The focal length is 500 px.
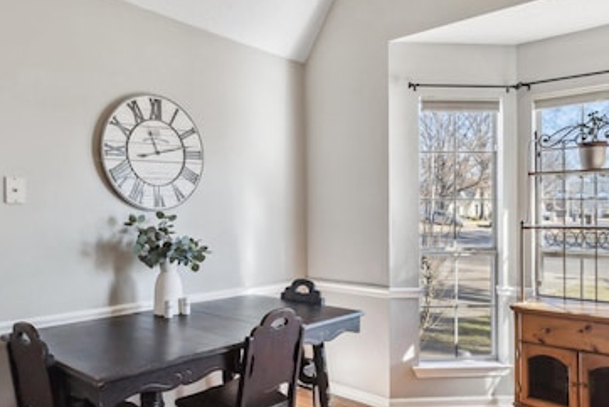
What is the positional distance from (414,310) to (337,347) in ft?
2.08

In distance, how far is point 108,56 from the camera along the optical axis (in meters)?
2.60

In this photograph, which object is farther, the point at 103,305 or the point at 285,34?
the point at 285,34

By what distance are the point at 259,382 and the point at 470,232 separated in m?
1.89

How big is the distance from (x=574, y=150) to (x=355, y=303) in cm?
169

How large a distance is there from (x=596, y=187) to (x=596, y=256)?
1.37ft

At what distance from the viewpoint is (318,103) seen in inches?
142

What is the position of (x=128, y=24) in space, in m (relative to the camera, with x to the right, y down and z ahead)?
(-0.93, -0.95, 2.69)

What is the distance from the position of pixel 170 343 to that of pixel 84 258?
758 mm

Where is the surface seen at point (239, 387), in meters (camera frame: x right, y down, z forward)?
(-0.26, 0.73, 1.97)

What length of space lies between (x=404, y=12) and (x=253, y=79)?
1047mm

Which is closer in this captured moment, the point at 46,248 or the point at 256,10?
the point at 46,248

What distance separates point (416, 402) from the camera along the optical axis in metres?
3.19

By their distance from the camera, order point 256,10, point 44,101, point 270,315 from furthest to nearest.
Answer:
point 256,10
point 44,101
point 270,315

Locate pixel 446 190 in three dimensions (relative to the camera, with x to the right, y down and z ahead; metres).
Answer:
(0.95, -0.08, 3.34)

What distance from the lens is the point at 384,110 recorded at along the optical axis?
324 centimetres

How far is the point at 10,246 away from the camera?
7.41 ft

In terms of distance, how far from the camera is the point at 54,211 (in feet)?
7.89

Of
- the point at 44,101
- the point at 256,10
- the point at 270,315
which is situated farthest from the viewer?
the point at 256,10

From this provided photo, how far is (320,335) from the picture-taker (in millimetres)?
2454

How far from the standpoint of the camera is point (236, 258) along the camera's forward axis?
10.5 ft

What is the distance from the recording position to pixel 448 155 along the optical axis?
334cm

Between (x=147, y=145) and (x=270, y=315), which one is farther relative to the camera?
(x=147, y=145)
